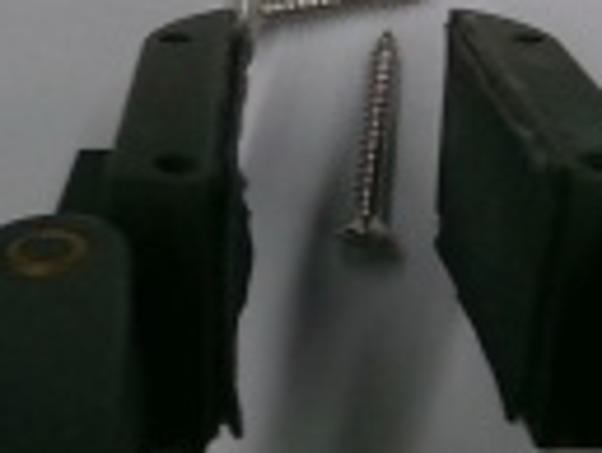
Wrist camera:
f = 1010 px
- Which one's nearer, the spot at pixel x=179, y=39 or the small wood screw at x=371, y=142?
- The spot at pixel x=179, y=39.
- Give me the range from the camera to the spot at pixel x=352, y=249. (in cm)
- 11.4 centimetres.
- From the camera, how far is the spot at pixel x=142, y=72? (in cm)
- 8.4 centimetres.
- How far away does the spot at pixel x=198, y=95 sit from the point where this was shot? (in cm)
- 8.1 centimetres.
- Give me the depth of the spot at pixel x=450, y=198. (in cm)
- 9.7 centimetres.
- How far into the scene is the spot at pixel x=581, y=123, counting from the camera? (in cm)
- 8.1 centimetres.
